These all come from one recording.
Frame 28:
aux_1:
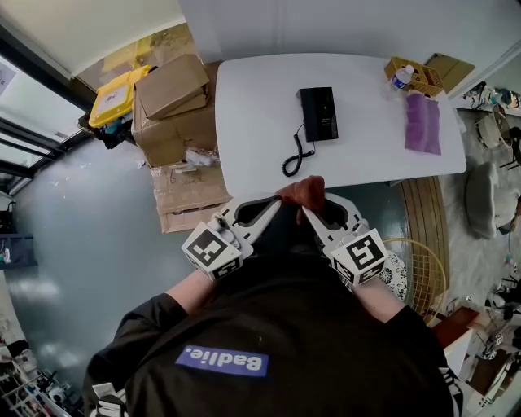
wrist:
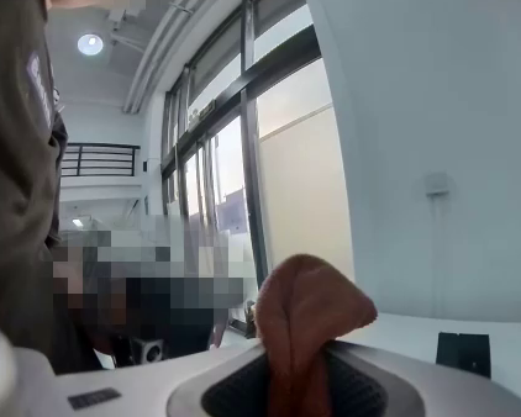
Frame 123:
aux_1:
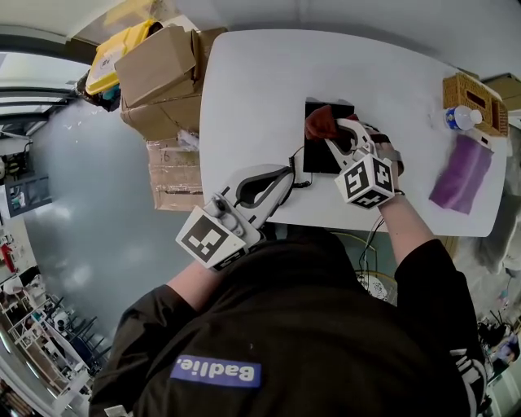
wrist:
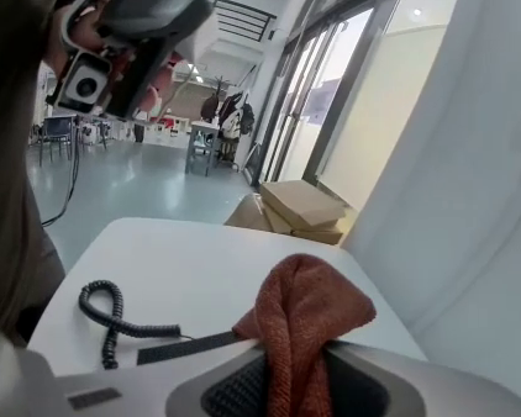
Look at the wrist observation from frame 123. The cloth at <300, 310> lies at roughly 90 mm from the camera.
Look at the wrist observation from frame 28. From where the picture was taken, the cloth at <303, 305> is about 89 mm away.
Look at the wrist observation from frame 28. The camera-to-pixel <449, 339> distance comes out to 198 mm.
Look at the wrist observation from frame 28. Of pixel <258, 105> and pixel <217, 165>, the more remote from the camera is pixel <217, 165>.
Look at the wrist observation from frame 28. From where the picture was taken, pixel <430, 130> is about 538 mm away.
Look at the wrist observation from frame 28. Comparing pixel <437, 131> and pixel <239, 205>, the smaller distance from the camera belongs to pixel <437, 131>.
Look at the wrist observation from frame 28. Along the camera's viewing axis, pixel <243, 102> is 1752 mm out.
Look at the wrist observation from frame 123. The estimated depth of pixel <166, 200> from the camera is 2101 mm.
